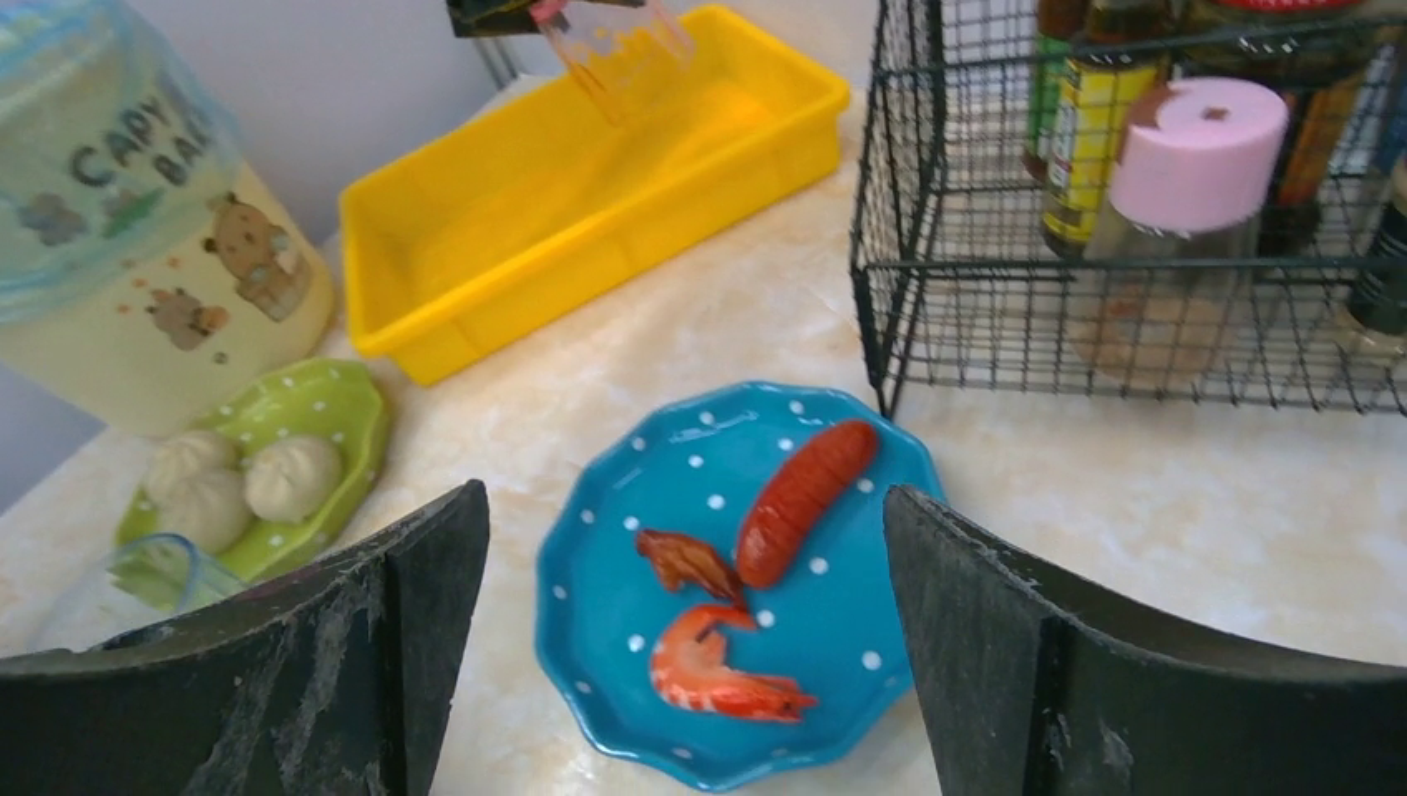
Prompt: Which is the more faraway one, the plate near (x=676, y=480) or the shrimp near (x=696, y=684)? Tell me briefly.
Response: The plate sits farther back.

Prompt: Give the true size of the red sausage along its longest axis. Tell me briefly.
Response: 9.2 centimetres.

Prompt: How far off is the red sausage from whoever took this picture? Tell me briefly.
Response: It's about 32.7 centimetres away.

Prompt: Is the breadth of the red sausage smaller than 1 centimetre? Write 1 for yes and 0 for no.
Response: 0

